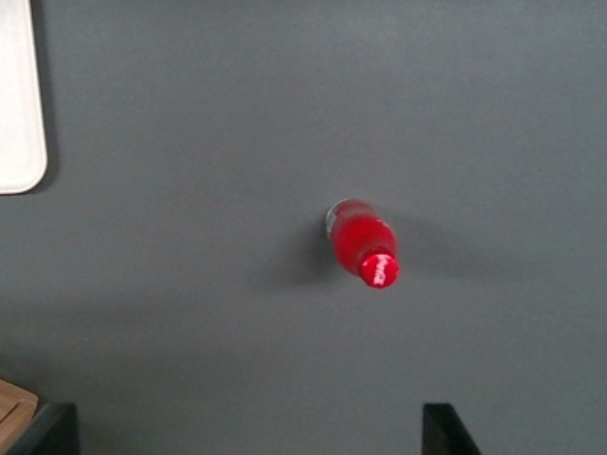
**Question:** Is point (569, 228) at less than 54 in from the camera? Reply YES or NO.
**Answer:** YES.

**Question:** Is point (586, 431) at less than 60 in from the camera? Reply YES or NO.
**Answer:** YES.

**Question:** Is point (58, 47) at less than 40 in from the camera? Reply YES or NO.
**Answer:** YES.

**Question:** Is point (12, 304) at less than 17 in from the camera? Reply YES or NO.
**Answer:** NO.

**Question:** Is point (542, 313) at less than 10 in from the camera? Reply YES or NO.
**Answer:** NO.

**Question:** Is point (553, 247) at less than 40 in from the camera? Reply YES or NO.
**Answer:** YES.

